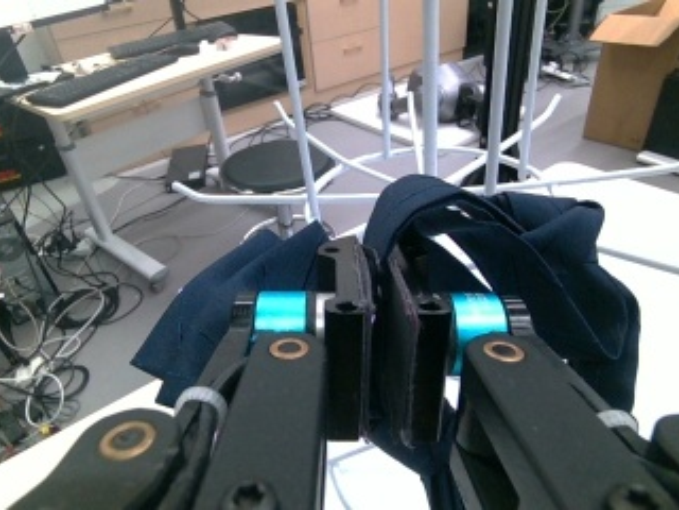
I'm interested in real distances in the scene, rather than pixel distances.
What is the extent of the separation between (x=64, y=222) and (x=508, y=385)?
2.211 m

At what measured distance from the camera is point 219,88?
8.086ft

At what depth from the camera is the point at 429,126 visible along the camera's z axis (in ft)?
0.593

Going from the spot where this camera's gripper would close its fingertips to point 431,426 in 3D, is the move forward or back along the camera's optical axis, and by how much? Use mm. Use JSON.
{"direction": "back", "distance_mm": 28}

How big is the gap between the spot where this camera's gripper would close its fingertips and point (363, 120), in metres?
2.578

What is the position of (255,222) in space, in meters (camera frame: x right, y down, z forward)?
(-0.343, -0.133, 1.863)

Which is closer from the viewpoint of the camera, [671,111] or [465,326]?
[465,326]

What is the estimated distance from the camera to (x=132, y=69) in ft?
4.211

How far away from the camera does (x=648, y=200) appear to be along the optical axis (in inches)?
21.94

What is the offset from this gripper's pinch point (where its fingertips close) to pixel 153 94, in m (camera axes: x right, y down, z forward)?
(-0.507, -0.439, 1.106)

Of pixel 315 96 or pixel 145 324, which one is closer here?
pixel 145 324

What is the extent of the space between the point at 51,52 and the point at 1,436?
1.636m

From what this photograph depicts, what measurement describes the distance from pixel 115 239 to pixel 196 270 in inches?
13.98

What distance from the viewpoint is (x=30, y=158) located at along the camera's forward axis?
2.277 metres

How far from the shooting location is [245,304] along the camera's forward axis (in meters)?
0.087

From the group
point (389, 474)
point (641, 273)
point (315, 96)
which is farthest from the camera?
point (315, 96)

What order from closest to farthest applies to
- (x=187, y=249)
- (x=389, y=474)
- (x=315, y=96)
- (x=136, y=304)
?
(x=389, y=474), (x=136, y=304), (x=187, y=249), (x=315, y=96)

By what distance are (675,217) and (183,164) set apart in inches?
83.64

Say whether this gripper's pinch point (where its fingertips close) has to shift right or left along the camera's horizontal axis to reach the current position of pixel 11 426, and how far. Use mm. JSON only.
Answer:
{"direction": "left", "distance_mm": 832}

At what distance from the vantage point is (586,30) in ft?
10.435

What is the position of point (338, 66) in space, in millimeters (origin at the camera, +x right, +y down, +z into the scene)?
(-10, -1152, 2822)

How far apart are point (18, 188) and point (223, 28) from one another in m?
1.520

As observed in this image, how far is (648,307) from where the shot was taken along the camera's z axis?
0.407 m

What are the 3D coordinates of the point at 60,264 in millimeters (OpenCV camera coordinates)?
(-1064, 37, 1712)

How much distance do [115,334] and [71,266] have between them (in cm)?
48.5

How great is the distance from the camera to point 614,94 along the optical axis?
6.549 ft
